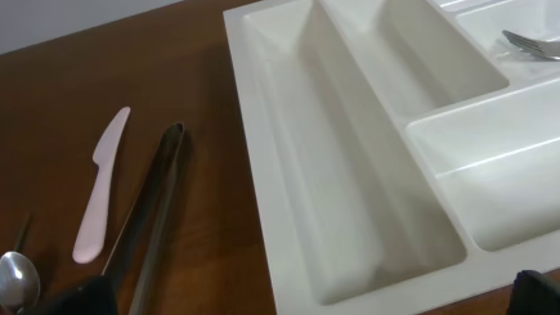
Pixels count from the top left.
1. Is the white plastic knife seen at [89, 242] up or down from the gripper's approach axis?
down
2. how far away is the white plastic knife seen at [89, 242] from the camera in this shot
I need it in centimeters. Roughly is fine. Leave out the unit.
29
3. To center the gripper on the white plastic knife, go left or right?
left
